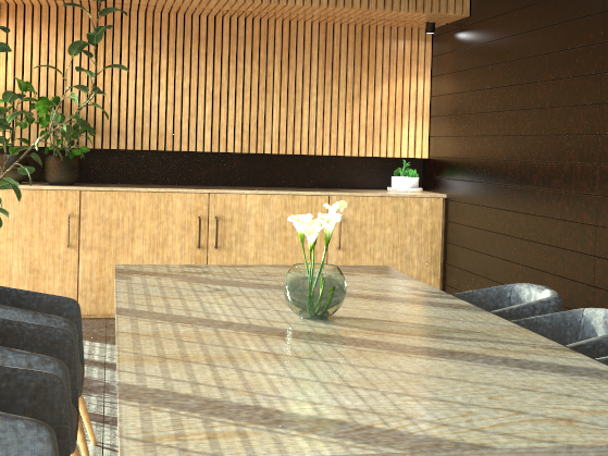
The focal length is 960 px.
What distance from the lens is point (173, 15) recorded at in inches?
391

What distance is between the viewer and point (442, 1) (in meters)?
9.32

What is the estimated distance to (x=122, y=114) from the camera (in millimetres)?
9930

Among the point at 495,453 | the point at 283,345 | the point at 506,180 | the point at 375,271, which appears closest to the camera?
the point at 495,453

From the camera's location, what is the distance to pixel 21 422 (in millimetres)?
3078

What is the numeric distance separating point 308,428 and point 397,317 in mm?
1890

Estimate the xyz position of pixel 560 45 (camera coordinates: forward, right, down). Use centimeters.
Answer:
(747, 202, -143)

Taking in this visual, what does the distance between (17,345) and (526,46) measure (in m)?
5.23

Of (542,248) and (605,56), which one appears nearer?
(605,56)

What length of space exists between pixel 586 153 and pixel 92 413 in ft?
12.8

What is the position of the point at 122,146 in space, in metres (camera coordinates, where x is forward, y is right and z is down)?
(9.95, -1.87, -0.84)

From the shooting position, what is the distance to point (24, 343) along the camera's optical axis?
4.54 m

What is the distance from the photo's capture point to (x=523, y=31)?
8.15 m

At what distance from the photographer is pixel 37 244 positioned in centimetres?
929

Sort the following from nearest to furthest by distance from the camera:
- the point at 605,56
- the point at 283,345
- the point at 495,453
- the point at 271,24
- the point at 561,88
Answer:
the point at 495,453
the point at 283,345
the point at 605,56
the point at 561,88
the point at 271,24

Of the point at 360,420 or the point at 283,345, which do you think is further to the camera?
the point at 283,345

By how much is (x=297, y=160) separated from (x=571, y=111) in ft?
12.7

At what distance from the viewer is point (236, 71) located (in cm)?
1031

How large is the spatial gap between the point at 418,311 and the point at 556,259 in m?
3.13

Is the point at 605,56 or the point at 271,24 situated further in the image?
the point at 271,24

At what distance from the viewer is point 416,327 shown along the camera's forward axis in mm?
4355

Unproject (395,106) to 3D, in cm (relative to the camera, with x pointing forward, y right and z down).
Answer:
(1052, 101, -134)

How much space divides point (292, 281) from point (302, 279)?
0.06m
